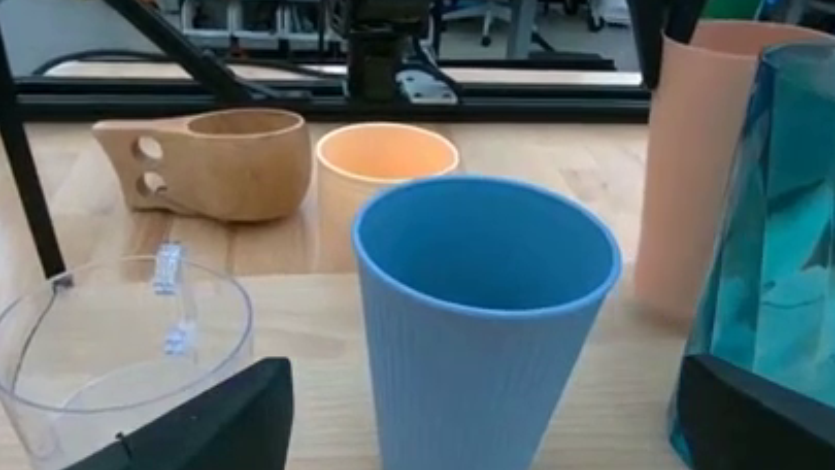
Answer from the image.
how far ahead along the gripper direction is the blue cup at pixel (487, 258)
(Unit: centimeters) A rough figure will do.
14 centimetres

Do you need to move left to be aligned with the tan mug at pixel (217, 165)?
Yes

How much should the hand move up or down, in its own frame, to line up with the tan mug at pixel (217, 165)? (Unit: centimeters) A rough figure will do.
Down: 4 centimetres

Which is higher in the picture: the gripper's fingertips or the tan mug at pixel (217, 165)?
The tan mug at pixel (217, 165)

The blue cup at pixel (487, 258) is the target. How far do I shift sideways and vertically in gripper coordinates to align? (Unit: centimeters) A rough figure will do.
Right: 1 centimetre, down: 3 centimetres

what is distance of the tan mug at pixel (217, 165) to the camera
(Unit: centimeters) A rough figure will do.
46 centimetres

